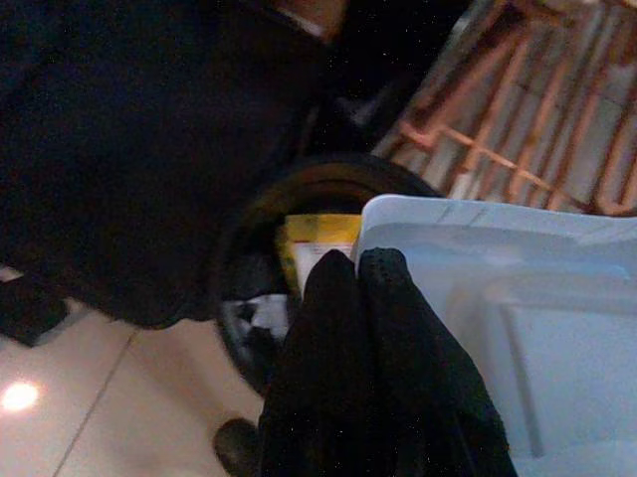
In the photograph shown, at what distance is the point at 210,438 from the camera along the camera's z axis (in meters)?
0.538

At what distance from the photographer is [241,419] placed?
545 mm

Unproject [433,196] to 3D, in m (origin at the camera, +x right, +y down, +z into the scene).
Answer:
(0.111, -0.039, 0.397)

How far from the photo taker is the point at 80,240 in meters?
0.343

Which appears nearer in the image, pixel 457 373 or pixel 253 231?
pixel 457 373

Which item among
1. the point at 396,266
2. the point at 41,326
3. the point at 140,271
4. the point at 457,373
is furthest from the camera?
the point at 41,326

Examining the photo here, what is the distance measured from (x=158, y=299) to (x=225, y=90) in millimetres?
202

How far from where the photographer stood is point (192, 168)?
369mm

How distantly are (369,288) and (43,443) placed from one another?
1.979ft

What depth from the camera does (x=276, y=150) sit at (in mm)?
390

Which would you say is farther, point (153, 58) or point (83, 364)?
point (83, 364)

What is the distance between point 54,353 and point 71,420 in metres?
0.088

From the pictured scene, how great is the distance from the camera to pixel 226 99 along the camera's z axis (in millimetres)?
381

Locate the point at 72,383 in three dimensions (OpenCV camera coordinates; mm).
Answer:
(-317, 189, 514)

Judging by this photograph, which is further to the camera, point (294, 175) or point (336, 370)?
point (294, 175)

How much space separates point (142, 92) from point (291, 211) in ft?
0.615

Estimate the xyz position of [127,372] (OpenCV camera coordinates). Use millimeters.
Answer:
(-253, 180, 530)

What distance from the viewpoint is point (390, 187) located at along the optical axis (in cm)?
41.4

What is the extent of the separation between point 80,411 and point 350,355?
0.583 m

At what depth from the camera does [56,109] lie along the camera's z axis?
350mm

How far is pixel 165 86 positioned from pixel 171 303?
0.649 ft

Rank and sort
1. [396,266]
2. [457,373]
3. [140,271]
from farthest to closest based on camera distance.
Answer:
[140,271] > [396,266] > [457,373]

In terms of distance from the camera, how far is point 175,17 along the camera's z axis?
378mm
